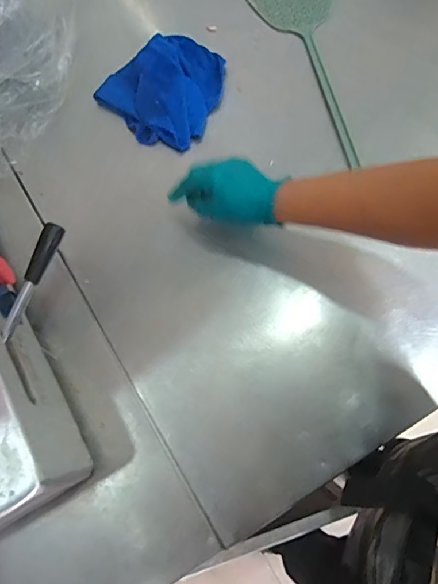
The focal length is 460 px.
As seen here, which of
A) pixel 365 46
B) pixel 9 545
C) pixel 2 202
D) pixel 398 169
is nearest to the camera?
pixel 398 169

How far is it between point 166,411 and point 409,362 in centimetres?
33.1

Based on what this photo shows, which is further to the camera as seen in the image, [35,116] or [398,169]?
[35,116]

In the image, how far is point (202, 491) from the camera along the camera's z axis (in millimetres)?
586

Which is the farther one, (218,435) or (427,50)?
(427,50)

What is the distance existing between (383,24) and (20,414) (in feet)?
2.633

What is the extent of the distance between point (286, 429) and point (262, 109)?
481mm

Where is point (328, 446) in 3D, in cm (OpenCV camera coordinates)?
(14.1, 19.9, 59.0)

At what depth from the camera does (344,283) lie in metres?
0.636

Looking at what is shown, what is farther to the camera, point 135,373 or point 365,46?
point 365,46

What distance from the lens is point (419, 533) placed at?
0.395m

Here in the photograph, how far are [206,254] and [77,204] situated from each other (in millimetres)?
220

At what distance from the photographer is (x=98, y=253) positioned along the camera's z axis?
0.661m

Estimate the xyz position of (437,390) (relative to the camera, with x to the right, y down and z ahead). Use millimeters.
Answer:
(288, 129, 604)

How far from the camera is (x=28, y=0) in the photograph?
64.2 centimetres

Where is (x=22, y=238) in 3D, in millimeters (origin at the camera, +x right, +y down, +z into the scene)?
(-290, -79, 674)

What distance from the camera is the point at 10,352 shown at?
0.515 metres

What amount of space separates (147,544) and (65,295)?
0.345 m

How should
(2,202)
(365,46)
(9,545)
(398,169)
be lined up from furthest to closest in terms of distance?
(365,46), (2,202), (9,545), (398,169)

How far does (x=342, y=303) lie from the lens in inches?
24.81

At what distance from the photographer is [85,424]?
0.609 meters

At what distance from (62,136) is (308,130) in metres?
0.383

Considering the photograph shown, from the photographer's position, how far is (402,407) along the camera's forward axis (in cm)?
60.0
